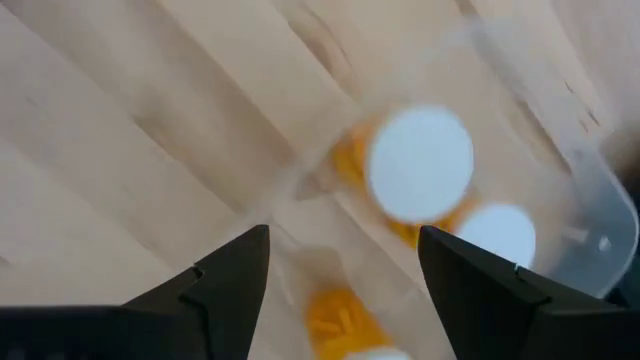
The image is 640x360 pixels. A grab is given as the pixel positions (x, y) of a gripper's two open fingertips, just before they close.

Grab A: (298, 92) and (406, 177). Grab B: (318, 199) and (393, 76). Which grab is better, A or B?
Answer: B

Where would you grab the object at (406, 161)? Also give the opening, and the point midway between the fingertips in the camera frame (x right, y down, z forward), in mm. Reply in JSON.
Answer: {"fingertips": [[368, 228], [406, 87]], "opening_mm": 66, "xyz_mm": [33, -10, 149]}

